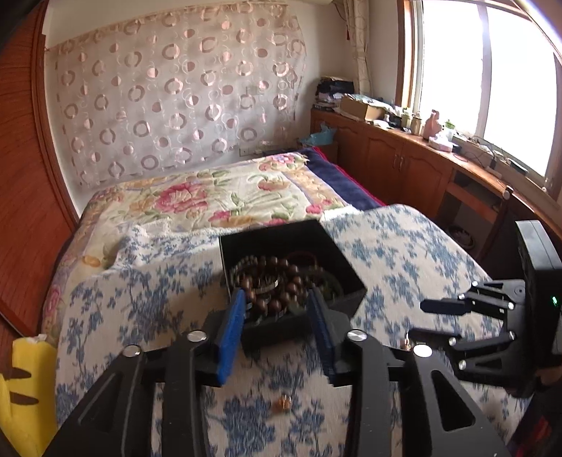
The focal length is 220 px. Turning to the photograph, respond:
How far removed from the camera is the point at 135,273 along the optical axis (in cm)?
27.7

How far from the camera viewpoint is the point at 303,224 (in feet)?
0.942

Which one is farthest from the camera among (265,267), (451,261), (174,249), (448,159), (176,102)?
(176,102)

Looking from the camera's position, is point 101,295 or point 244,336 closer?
point 244,336

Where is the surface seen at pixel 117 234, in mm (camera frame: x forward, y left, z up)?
(737, 666, -18)

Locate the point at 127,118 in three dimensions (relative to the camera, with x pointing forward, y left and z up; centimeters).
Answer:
(135.6, 125.9, 93.0)

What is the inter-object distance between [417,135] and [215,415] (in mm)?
1851

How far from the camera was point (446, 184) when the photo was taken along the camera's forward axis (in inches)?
40.60

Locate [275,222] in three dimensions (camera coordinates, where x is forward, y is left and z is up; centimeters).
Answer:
(83.8, 2.1, 2.4)

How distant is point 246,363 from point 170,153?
77.19 inches

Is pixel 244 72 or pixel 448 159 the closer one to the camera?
pixel 448 159

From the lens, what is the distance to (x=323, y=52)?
1689mm

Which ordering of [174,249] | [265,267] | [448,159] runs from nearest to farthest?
[265,267], [174,249], [448,159]

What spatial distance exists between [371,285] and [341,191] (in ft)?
2.828

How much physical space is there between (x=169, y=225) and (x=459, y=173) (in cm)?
151.5

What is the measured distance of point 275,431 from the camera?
13.6 cm

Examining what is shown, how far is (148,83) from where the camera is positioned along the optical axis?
128.2cm

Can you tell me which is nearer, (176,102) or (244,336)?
(244,336)

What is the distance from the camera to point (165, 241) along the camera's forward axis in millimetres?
729

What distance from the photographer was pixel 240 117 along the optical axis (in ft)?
5.951

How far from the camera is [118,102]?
1.243 meters

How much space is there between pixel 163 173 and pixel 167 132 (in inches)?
15.14

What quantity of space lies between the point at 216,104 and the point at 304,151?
92.4cm
